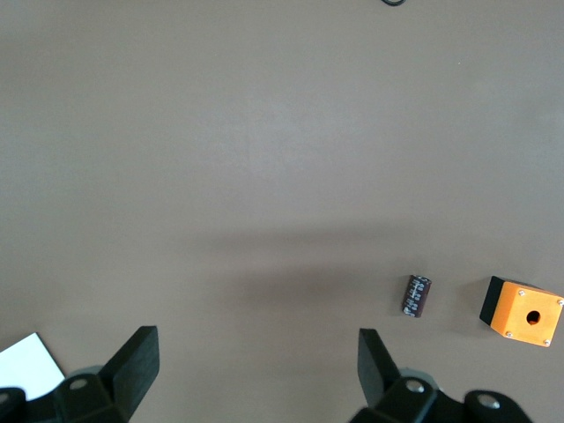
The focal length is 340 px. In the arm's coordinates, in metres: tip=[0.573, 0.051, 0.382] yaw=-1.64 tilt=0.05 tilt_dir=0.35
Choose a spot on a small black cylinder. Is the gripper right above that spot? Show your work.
Small black cylinder: pixel (417, 295)
Going straight down, the gripper lands at: (279, 232)
Gap right in the image ≈ 0.214 m
Gap up in the image ≈ -0.100 m
Image right, in the arm's axes = (cos(yaw), sin(yaw)) = (cos(-1.64), sin(-1.64)) = (-0.069, -0.998)
Image up, in the arm's axes = (-sin(yaw), cos(yaw)) = (0.998, -0.069)
Move = gap right × image right + gap up × image up = 0.214 × (-0.069, -0.998) + (-0.100) × (0.998, -0.069) = (-0.115, -0.207) m
Goal = tip + move = (0.573, 0.051) + (-0.115, -0.207) = (0.458, -0.156) m
Distance to move = √((-0.115)² + (-0.207)²) = 0.237 m
Lined up (within 0.02 m)? 0.237 ≥ 0.02, so no
